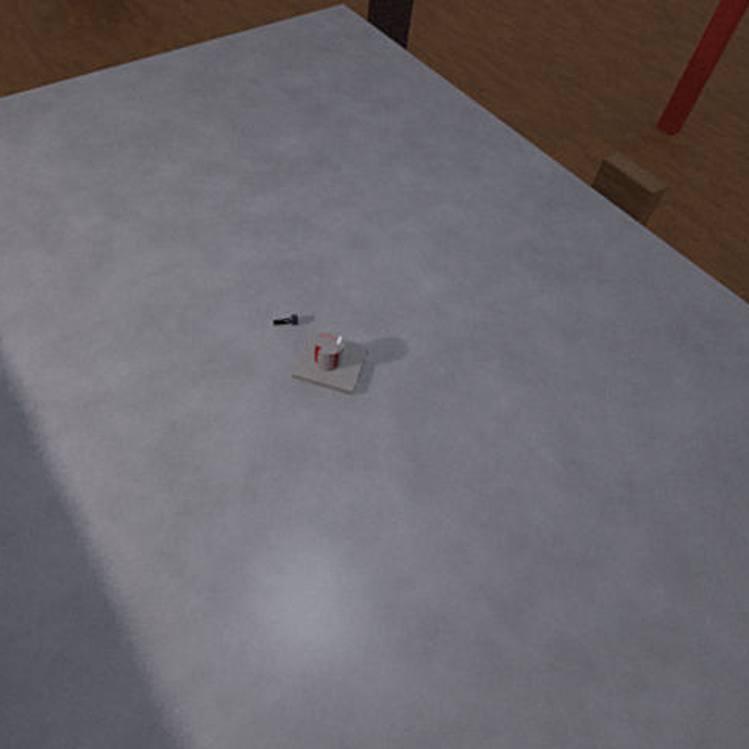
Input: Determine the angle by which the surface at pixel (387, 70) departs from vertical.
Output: 90°
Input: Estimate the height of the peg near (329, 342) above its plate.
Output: 1.2 inches
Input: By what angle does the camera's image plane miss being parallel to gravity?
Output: 53°
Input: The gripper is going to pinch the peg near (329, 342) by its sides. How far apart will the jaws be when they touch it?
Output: 1.3 inches
